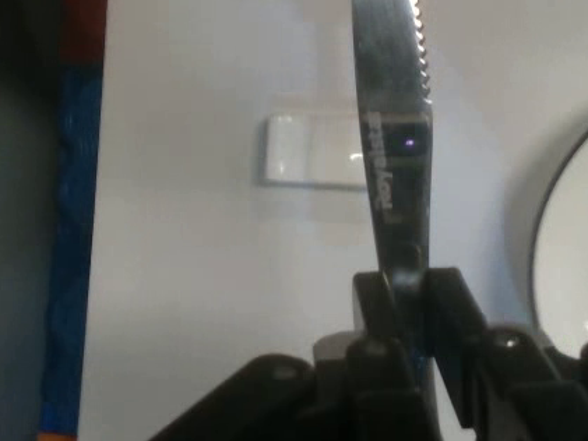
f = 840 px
In this image, the depth of the point at 97,260 is roughly 42 centimetres.
In this image, the depth of the point at 292,385 is roughly 13 centimetres.
In this image, the depth of the point at 469,64 is roughly 38 centimetres.
In this image, the depth of the point at 320,78 is roughly 39 centimetres.
